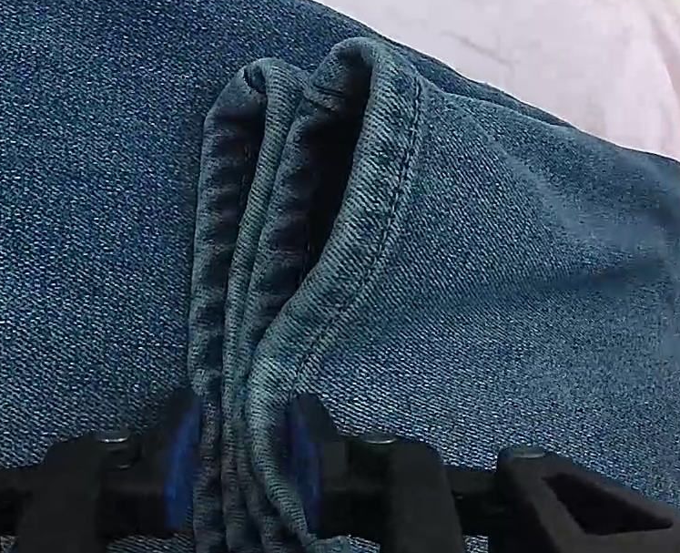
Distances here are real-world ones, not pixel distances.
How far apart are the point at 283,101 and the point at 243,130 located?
13 millimetres

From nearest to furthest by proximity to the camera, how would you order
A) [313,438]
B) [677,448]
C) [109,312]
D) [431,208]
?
[313,438] → [109,312] → [431,208] → [677,448]

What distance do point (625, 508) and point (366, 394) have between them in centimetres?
8.5

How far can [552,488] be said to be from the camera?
0.093 meters

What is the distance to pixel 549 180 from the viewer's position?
0.227 metres

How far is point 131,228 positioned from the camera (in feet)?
0.508

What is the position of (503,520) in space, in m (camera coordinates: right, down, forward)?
(0.025, 0.036, 0.095)

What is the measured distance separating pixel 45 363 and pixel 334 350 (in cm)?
6.7

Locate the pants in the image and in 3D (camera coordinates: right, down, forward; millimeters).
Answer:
(310,189), at (-7, -21, 166)

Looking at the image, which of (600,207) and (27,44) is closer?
(27,44)

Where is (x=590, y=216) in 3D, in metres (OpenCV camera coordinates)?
(0.091, -0.021, 0.234)

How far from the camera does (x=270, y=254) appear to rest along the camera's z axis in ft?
0.513

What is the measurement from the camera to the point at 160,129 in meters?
0.166

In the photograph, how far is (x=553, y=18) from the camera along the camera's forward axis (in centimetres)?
32.8

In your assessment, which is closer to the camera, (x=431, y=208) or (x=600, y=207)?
(x=431, y=208)

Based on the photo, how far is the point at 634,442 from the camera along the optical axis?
217 millimetres

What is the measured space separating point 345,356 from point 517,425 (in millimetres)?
62

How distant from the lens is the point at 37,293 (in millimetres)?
139
